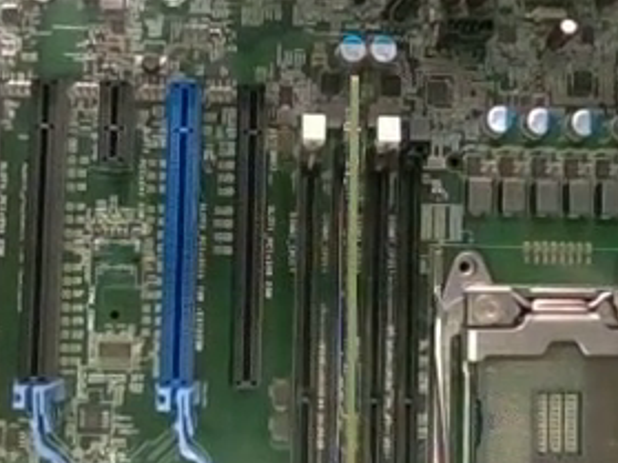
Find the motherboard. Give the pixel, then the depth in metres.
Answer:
(111, 419), 0.264 metres

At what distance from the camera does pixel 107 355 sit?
265mm

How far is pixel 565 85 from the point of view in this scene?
0.903 feet

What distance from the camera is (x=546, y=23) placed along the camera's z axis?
274mm

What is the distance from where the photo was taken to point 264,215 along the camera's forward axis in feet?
0.877

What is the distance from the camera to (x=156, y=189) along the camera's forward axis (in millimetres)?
267

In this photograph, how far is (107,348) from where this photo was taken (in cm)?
26.5

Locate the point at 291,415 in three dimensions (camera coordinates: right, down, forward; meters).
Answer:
(-0.005, 0.056, 0.267)

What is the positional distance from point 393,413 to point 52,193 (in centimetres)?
12.3

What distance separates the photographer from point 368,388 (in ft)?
0.875

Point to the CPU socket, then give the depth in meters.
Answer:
[563,419], 0.269 meters

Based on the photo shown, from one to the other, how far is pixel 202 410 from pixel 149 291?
1.56 inches

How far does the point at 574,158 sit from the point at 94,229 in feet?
0.495

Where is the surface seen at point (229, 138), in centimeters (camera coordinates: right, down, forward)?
(-2.5, -2.9, 26.9)

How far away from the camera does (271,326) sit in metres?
0.268

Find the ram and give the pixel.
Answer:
[351, 331]

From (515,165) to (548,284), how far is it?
0.127 feet
